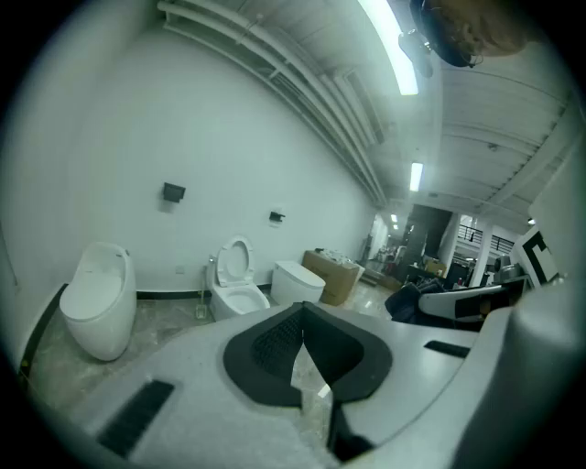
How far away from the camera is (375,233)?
15.071 feet

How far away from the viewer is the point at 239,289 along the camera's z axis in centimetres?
110.6

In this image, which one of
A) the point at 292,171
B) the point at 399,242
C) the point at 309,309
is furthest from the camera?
the point at 399,242

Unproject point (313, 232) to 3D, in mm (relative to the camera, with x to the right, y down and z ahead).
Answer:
(263, -41, 2418)

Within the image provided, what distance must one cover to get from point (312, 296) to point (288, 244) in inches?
34.06

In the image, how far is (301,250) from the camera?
7.597 ft

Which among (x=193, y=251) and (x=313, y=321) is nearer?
(x=313, y=321)

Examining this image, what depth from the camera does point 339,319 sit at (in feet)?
0.26

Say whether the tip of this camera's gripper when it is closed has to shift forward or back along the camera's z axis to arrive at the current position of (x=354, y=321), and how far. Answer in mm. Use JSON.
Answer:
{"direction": "back", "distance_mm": 36}

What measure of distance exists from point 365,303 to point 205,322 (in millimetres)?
2478

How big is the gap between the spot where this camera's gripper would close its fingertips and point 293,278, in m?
1.51

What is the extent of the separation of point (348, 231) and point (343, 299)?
1.85 metres

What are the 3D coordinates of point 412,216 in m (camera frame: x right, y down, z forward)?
(3.729, -0.589, 3.781)

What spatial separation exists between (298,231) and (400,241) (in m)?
3.91

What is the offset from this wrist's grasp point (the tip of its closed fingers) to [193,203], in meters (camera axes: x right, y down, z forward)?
(-0.959, -0.332, 0.955)

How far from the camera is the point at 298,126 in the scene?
1618 millimetres

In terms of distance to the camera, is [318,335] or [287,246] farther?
[287,246]

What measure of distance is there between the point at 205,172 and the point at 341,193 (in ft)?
8.07

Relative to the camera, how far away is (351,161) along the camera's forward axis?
2603 millimetres

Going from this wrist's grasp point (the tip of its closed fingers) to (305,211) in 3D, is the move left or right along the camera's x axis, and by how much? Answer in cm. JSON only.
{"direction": "right", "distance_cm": 9.7}

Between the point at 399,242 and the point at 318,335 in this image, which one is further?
the point at 399,242

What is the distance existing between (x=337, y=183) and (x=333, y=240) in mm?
1212

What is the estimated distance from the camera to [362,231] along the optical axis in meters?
4.23

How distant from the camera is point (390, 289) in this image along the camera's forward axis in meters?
3.35

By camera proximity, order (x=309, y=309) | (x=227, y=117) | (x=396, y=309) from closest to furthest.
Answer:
(x=309, y=309) → (x=396, y=309) → (x=227, y=117)

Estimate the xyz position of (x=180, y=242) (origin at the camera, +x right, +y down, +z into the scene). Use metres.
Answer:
(-1.083, 0.071, 1.048)

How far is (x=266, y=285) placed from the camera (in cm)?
193.8
